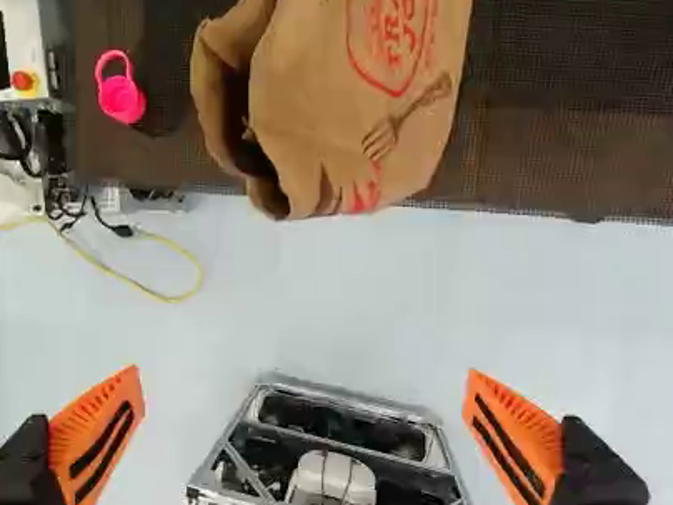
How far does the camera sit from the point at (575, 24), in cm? The camera is 48.5 centimetres from the point at (575, 24).
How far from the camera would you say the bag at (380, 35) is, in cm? It's roughly 33.4 centimetres from the lens.
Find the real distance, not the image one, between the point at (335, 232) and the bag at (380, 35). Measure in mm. They're about 851 millimetres apart.
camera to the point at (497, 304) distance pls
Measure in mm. About 1177 millimetres from the camera.
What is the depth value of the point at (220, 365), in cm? Its depth is about 122.6 centimetres.
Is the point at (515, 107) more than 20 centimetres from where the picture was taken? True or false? True
